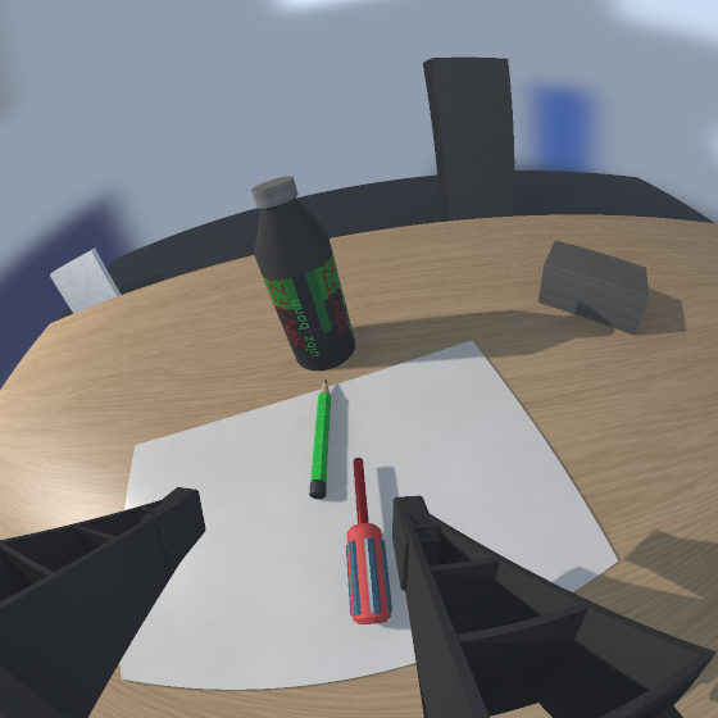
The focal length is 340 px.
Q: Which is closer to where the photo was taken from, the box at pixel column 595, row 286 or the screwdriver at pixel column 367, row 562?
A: the screwdriver
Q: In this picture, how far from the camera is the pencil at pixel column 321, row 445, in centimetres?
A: 21.7 cm
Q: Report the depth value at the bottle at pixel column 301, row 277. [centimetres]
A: 22.3 cm
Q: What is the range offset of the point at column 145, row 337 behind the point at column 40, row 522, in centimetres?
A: 19.5 cm
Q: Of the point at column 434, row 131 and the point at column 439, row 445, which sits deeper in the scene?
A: the point at column 434, row 131
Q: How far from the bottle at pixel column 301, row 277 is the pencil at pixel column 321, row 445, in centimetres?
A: 11.4 cm
